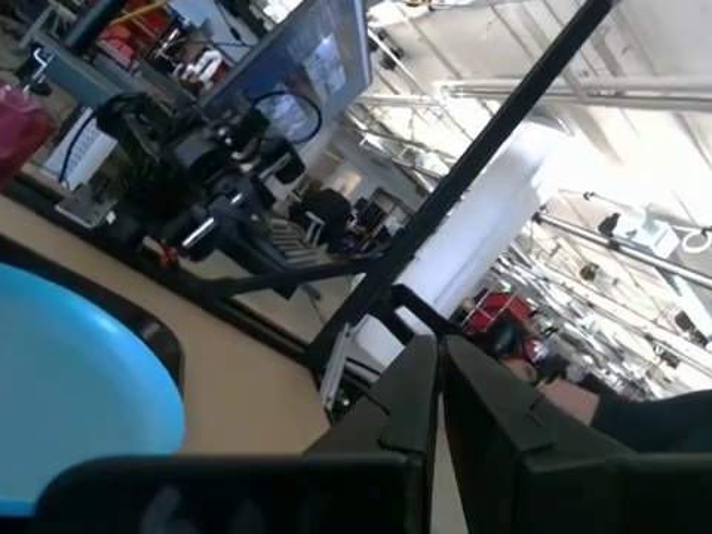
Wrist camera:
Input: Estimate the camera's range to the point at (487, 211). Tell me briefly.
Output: Its depth is about 3904 mm.
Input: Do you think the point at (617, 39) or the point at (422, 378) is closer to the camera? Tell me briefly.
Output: The point at (422, 378) is nearer the lens.
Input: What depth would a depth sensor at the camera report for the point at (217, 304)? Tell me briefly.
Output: I'd say 821 mm.
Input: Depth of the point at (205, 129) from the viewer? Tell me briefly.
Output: It's about 652 mm away.
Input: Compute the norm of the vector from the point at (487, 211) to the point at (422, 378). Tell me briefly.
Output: It's about 4002 mm.
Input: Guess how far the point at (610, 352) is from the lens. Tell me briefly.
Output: Roughly 4905 mm from the viewpoint.
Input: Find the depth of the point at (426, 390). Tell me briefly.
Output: 75 mm.
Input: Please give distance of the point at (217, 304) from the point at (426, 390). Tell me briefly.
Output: About 785 mm apart.
